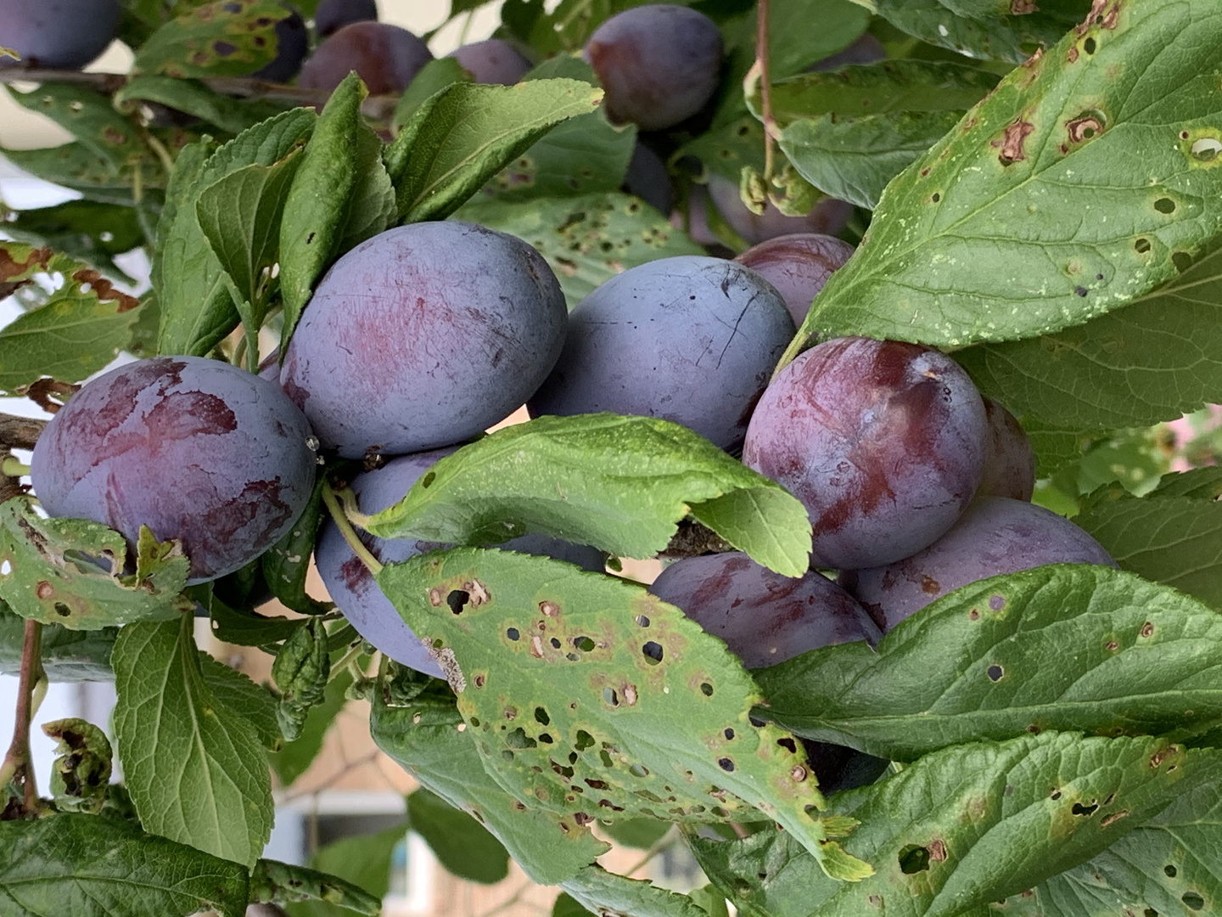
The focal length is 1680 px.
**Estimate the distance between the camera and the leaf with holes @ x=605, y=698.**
24.6 centimeters

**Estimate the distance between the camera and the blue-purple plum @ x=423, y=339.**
27.1 centimeters

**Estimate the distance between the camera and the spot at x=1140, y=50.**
24.6 centimeters

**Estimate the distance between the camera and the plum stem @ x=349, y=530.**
27.9 centimeters

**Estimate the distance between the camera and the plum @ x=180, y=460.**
26.2 centimeters

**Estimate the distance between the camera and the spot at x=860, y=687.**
25.9 centimeters

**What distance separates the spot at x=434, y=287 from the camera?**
27.1 centimeters

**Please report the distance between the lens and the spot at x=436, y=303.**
27.0 centimeters

